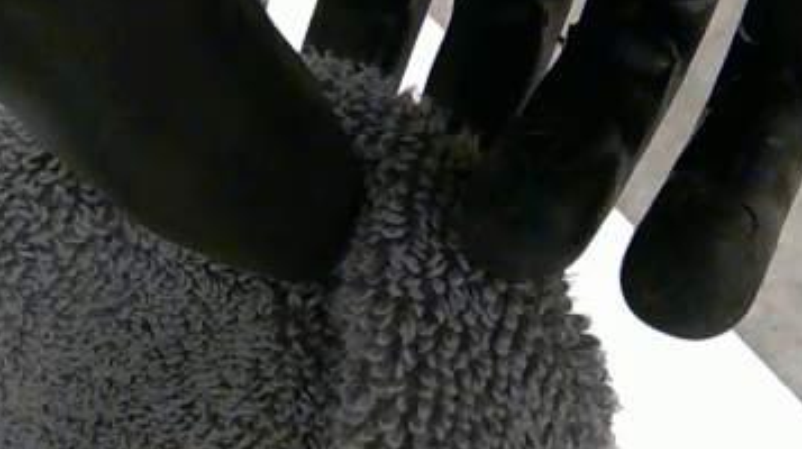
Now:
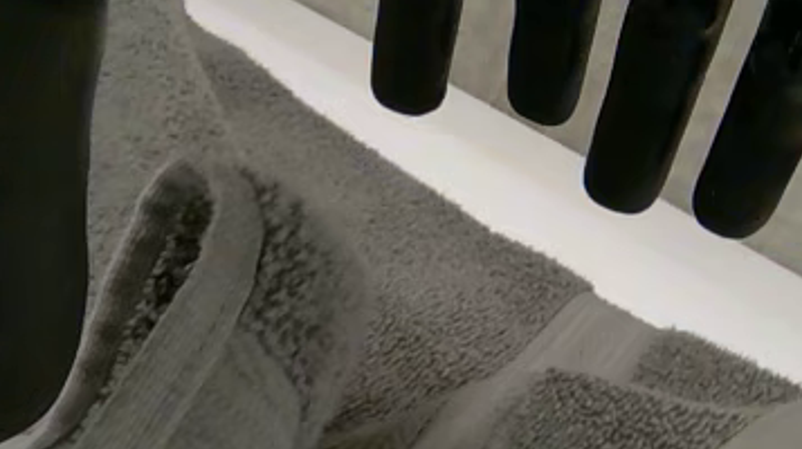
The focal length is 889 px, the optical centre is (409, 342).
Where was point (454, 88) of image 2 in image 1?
hidden
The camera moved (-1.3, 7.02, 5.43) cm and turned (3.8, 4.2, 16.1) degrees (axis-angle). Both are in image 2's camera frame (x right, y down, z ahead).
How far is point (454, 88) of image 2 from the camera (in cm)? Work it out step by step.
Same point in image 1: hidden, so can't triangulate
Depth ≈ 73.2 cm
